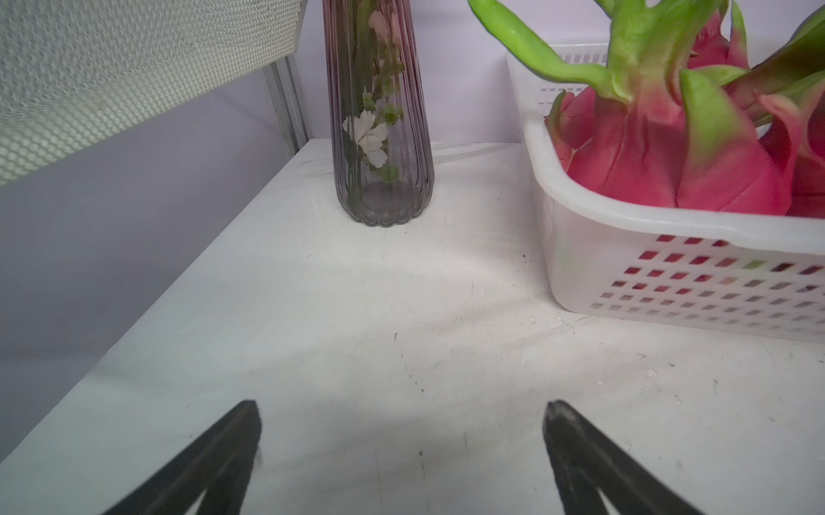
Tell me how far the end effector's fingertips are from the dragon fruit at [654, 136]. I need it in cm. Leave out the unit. 17.1
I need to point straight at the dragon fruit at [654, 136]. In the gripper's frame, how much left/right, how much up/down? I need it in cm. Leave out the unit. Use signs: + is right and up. (+12.5, +7.2)
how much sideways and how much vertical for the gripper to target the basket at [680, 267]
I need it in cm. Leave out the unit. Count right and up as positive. (+13.5, +1.8)
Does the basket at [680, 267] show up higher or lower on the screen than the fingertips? higher
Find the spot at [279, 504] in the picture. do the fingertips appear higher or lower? higher
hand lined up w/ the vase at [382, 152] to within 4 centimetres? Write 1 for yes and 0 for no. 0
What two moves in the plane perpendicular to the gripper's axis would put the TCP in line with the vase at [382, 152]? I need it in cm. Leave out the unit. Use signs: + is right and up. (-2.0, +4.9)
